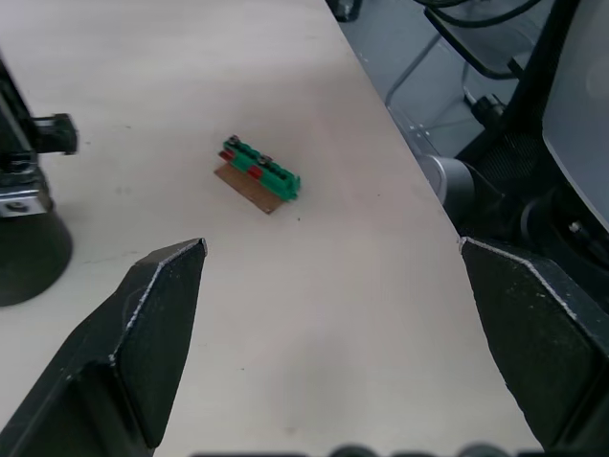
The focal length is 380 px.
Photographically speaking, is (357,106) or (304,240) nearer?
(304,240)

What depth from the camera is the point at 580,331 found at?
60 millimetres

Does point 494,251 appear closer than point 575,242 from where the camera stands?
Yes

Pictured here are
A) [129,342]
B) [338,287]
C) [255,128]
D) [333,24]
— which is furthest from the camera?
[333,24]

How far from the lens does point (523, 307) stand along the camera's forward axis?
0.242ft

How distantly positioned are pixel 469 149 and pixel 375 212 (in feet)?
1.579

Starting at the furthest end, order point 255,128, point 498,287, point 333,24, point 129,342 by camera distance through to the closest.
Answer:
point 333,24 → point 255,128 → point 498,287 → point 129,342

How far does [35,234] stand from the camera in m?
0.145

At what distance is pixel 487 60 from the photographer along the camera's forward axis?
2.901ft

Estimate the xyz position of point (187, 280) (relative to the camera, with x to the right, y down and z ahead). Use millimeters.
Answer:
(-27, 12, 88)

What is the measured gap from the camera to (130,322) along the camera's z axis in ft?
0.207

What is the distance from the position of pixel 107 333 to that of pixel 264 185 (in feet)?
0.469

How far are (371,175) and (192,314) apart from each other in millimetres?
151

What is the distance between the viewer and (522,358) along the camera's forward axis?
0.074 m

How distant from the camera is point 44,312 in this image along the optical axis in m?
0.158

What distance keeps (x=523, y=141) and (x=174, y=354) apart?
0.570 metres

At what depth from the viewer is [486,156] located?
57.9 centimetres

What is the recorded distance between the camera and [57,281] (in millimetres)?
166

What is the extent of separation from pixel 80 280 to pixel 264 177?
0.321 feet

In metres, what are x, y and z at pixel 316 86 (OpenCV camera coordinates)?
(0.008, -0.098, 0.261)

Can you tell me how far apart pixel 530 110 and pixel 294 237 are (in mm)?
460

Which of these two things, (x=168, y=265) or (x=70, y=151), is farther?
(x=70, y=151)

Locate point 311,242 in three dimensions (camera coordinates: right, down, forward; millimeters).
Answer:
(4, 7, 190)
